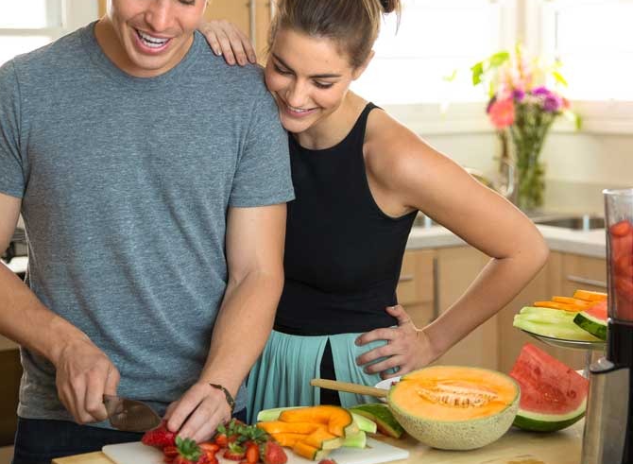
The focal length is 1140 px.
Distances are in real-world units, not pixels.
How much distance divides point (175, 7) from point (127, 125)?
0.22 m

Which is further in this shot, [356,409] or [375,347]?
[375,347]

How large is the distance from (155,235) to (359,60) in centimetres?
45

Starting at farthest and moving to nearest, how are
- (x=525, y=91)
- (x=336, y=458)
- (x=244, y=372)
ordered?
(x=525, y=91) → (x=244, y=372) → (x=336, y=458)

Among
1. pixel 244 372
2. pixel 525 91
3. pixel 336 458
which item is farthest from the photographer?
pixel 525 91

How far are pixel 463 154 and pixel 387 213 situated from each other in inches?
114

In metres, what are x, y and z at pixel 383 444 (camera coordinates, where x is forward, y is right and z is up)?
(1.61, 0.09, -0.30)

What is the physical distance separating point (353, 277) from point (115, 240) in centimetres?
45

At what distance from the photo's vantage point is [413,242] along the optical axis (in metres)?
3.92

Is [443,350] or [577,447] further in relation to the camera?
[443,350]

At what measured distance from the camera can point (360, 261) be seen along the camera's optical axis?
6.71 feet

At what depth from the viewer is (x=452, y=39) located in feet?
16.2

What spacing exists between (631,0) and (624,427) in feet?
11.1

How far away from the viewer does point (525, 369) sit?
5.89 feet

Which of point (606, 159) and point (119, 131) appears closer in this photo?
point (119, 131)

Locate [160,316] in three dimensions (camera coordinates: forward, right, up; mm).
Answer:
(1884, -256, -138)

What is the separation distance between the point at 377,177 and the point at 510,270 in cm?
31

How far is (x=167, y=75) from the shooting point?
74.5 inches

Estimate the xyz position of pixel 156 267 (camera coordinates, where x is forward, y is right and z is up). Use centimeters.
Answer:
(187, -26, -6)

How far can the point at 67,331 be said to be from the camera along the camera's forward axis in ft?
5.76

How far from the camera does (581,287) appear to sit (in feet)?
12.5

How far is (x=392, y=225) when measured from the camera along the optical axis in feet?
6.79

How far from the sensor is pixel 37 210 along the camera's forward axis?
6.07 ft
